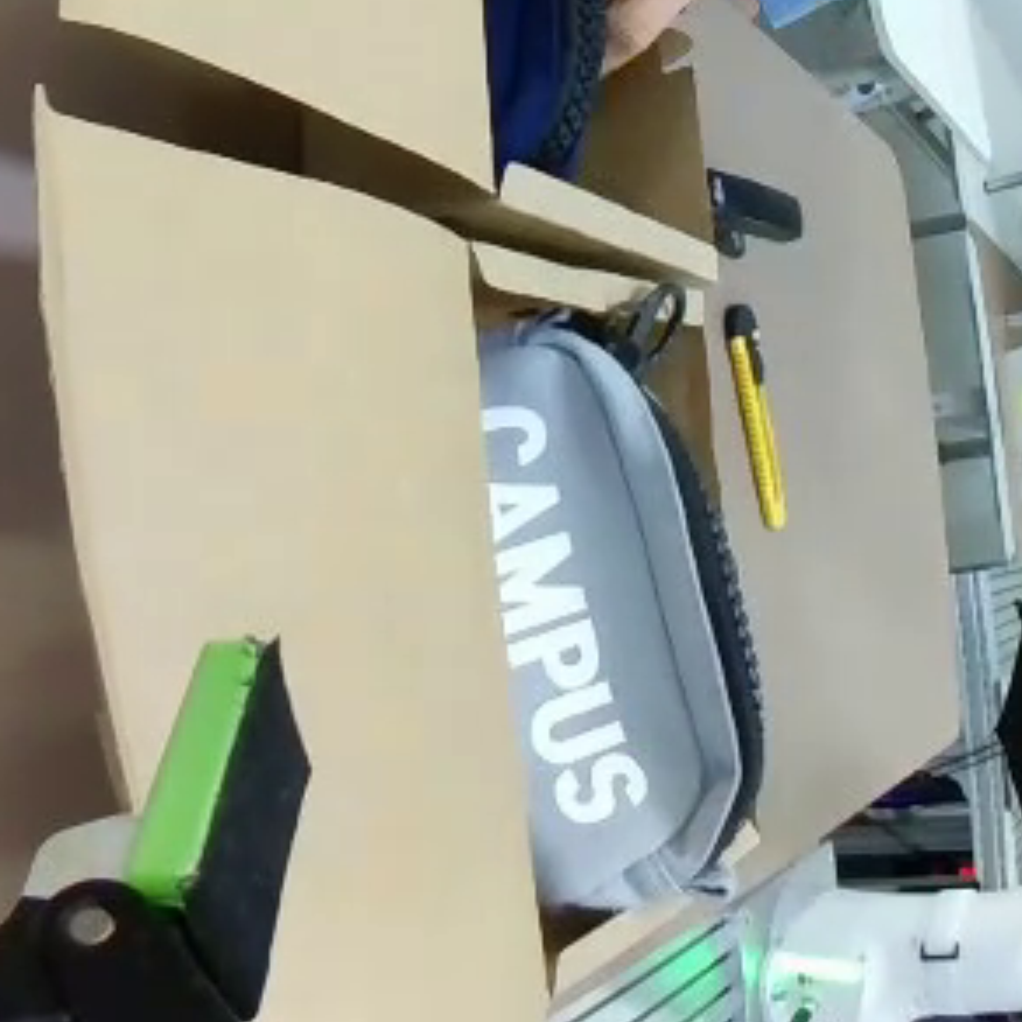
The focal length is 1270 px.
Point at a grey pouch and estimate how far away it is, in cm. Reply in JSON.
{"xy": [617, 579], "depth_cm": 40.9}
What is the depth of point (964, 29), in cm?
193.3
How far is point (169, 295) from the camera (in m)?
0.238
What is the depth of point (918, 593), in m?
1.066
